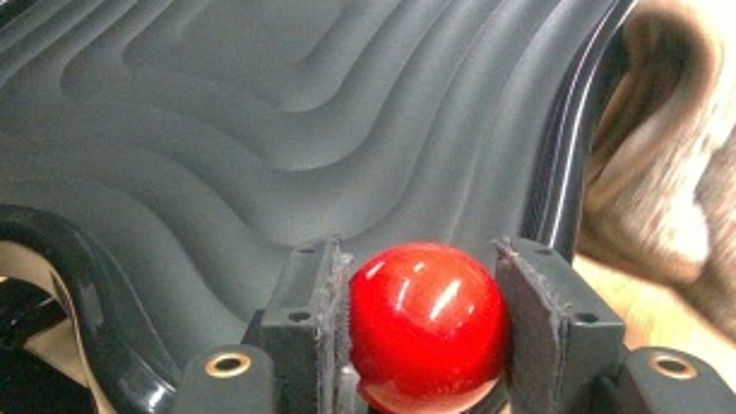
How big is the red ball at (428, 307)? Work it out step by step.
Real span ≈ 3.1 cm
Endpoints: (428, 244), (428, 405)
Span in pixels = 405 - 244 = 161 px
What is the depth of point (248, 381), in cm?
6.9
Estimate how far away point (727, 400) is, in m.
0.07
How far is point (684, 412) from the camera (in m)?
0.06
